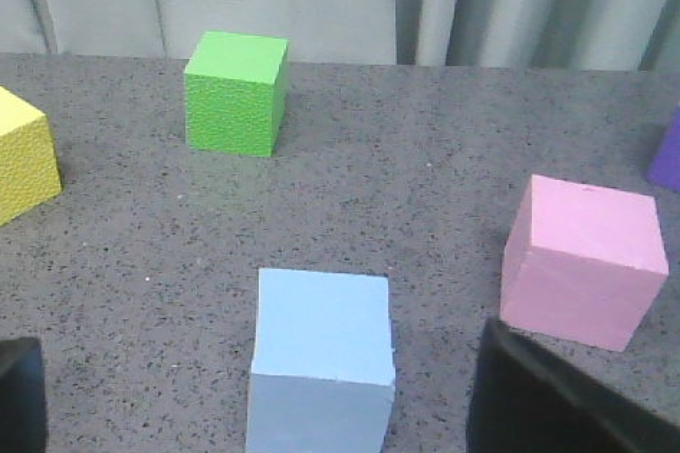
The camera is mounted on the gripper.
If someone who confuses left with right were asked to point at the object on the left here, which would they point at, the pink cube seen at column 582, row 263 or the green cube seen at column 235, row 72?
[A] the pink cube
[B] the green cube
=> A
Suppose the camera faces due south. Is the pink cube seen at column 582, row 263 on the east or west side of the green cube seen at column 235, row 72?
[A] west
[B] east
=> A
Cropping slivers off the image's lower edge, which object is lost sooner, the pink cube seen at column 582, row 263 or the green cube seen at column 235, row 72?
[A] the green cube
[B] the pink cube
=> B
